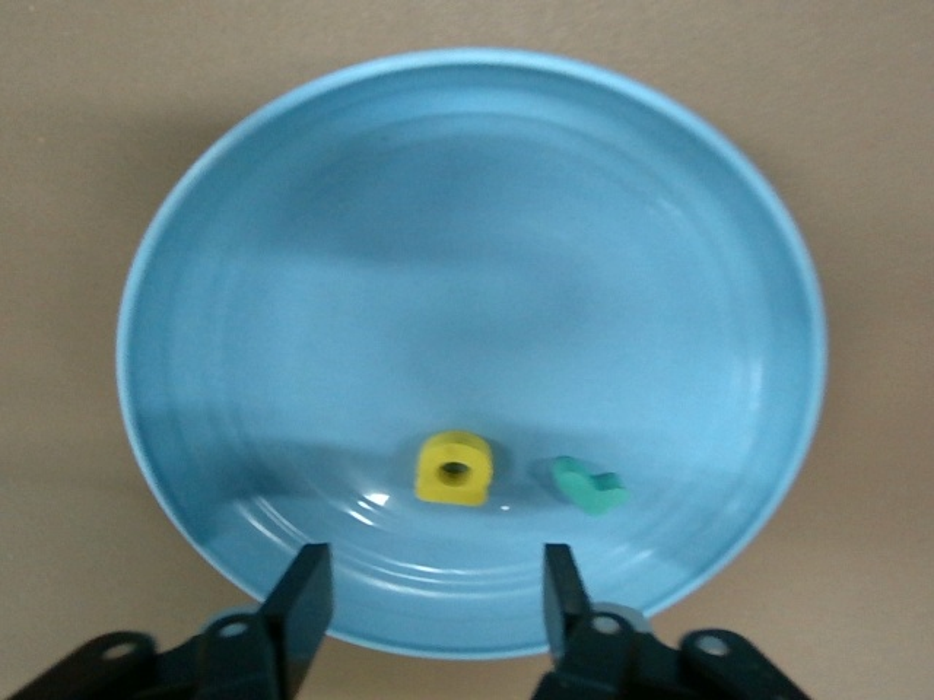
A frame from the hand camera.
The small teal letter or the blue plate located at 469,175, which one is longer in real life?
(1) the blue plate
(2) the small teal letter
(1)
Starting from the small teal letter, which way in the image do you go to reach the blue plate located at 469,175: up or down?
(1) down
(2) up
(2)
